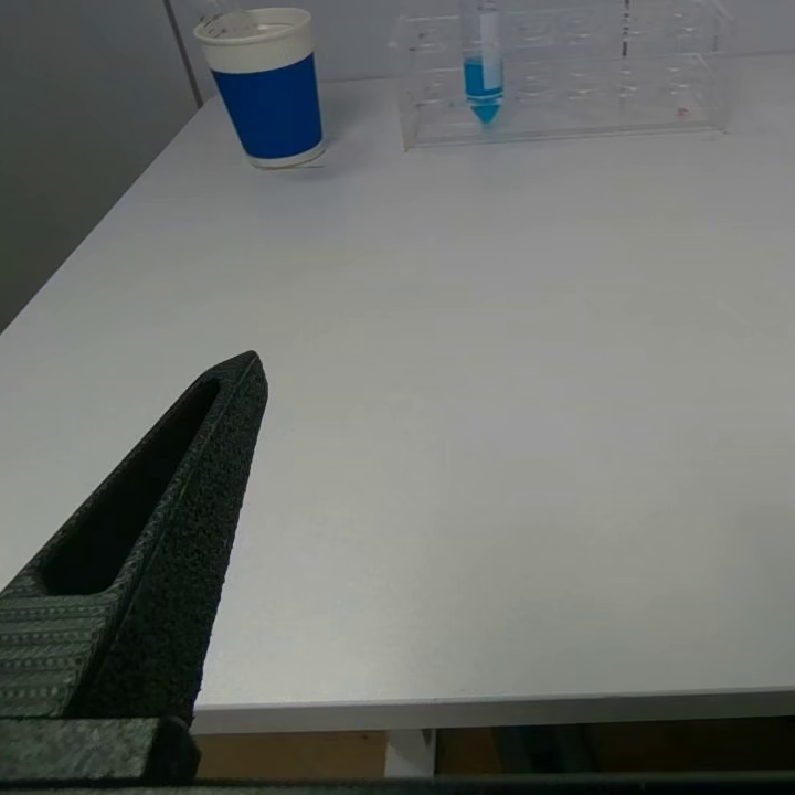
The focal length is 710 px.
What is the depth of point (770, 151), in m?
0.481
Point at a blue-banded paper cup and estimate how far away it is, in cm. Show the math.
Pixel: (257, 59)
Opposite edges: (221, 93), (316, 83)
Apparent size = √((316 - 221)² + (93 - 83)²) = 96 px
Actual size ≈ 6.5 cm
Depth = focal length · actual size / apparent size = 710 · 6.5 / 96 = 48.1 cm
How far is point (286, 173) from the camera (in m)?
0.512
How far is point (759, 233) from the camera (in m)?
0.398
